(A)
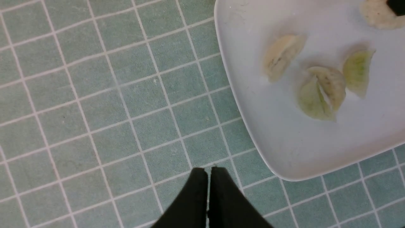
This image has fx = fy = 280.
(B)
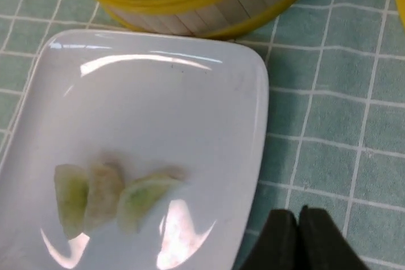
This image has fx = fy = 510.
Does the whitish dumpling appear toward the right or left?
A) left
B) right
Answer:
A)
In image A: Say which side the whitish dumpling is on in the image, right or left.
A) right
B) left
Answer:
A)
